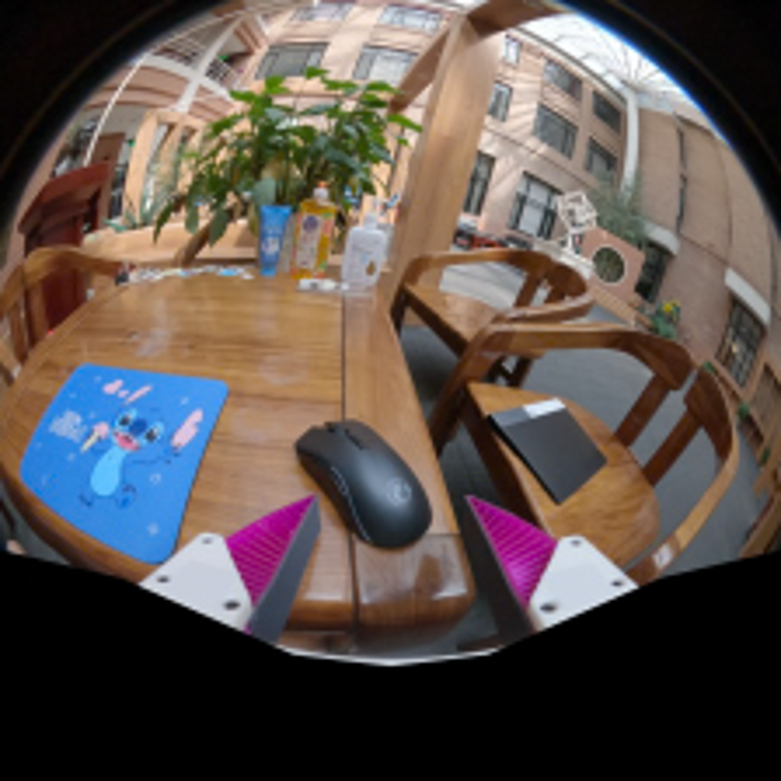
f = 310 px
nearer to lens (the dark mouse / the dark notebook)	dark mouse
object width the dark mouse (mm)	55
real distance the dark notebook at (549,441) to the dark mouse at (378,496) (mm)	534
